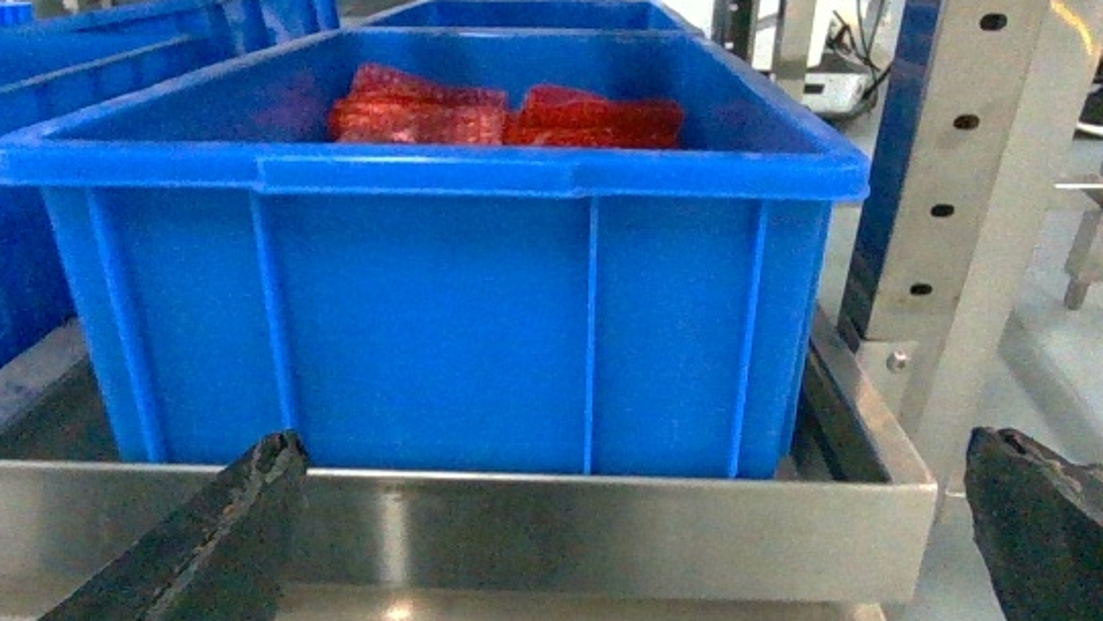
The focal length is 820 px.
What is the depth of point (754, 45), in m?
1.056
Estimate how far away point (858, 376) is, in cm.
46.3
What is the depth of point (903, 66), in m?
0.431
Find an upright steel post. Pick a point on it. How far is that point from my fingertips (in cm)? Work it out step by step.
Where the fingertips would meet: at (629, 465), depth ≈ 10.1 cm
Upright steel post: at (950, 80), depth ≈ 40.4 cm
Forward = object depth - fingertip depth = 40.4 - 10.1 = 30.3 cm
Right of the fingertips ≈ 18.6 cm
Down from the fingertips ≈ -12.2 cm
Total distance = sqrt(forward^2 + right^2 + down^2) = sqrt(30.3^2 + 18.6^2 + (-12.2)^2) = 37.6 cm
